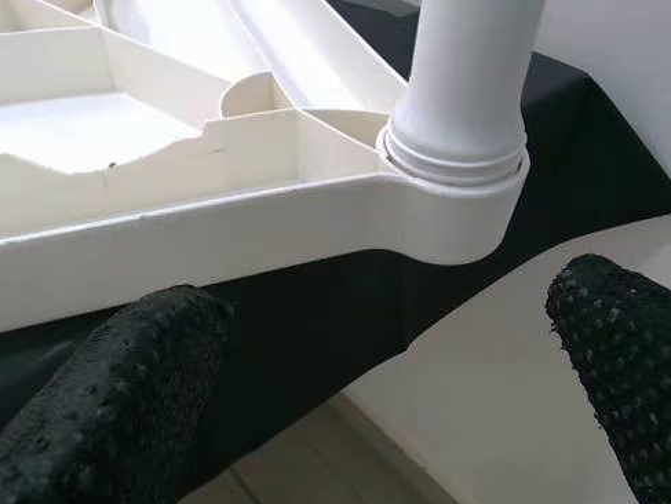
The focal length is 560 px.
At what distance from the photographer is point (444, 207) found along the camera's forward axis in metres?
0.20

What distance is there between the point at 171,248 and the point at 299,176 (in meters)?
0.07

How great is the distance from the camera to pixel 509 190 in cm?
20.3

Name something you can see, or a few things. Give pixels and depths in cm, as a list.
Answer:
- socket [456, 193]: 19.7 cm

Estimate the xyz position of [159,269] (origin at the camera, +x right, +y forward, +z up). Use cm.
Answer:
(-5.9, 19.1, -0.6)

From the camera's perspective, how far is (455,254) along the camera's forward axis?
0.21 metres

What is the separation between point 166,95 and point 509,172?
175 millimetres

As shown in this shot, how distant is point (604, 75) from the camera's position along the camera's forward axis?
0.37m

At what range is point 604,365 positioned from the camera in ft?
0.27

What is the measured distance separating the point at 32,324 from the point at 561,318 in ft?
0.55

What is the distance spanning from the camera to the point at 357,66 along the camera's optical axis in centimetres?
29.3

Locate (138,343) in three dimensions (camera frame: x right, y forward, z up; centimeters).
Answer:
(-2.5, 7.3, -1.2)

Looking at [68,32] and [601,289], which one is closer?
[601,289]

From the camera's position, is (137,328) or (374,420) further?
(374,420)

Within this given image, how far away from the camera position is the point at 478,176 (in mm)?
197

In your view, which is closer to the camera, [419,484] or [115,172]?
[115,172]

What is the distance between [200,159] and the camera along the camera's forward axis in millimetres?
222

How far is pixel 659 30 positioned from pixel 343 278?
0.26 m
